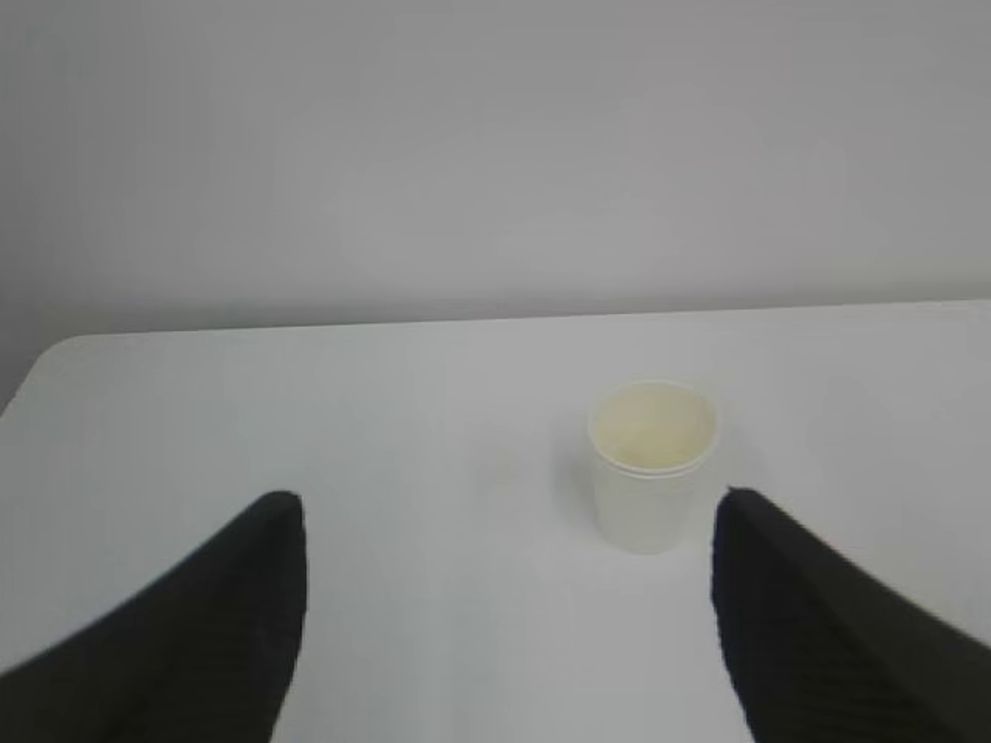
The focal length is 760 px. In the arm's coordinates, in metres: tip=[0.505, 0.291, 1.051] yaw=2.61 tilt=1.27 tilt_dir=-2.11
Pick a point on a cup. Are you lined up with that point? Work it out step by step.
Cup: at (655, 429)
Spot straight below the gripper: below the image
Error right in the image ~ 0.100 m
Error up in the image ~ 0.257 m
Image right, in the arm's axes = (cos(yaw), sin(yaw)) = (cos(2.61), sin(2.61)) = (-0.862, 0.507)
Image up, in the arm's axes = (-sin(yaw), cos(yaw)) = (-0.507, -0.862)
Move = error right * image right + error up * image up = 0.100 * (-0.862, 0.507) + 0.257 * (-0.507, -0.862) = (-0.216, -0.171) m
Target = tip + move = (0.505, 0.291) + (-0.216, -0.171) = (0.289, 0.120) m
Length of the move = sqrt((-0.216)**2 + (-0.171)**2) = 0.275 m
Lined up (within 0.02 m)? 0.275 >= 0.02, so no
